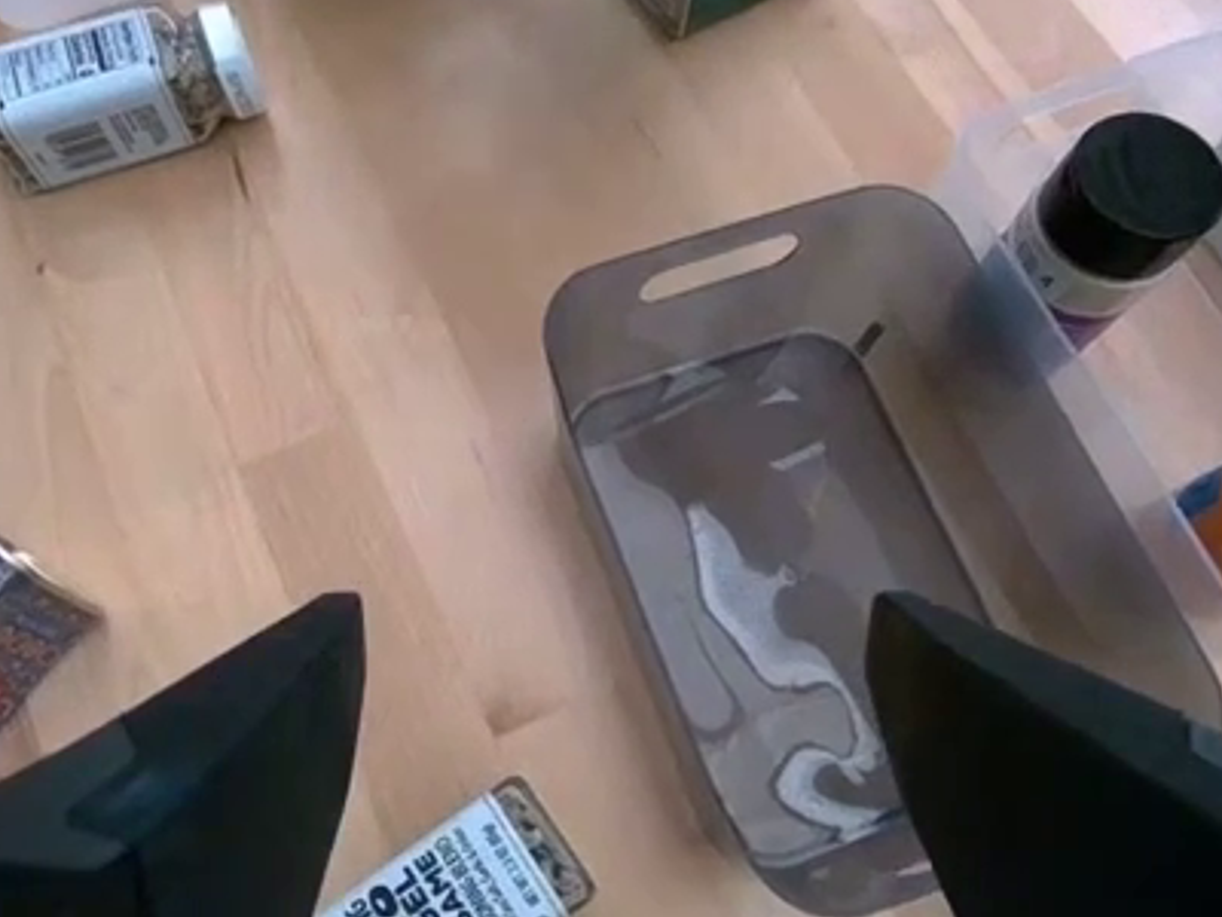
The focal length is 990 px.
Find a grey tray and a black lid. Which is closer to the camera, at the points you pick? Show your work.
Grey tray: at (829, 456), depth ~ 37.3 cm
Black lid: at (1134, 194), depth ~ 27.9 cm
Depths: 27.9 < 37.3
Closer to the camera: black lid
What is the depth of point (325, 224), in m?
0.406
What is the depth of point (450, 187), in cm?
41.2
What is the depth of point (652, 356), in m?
0.368
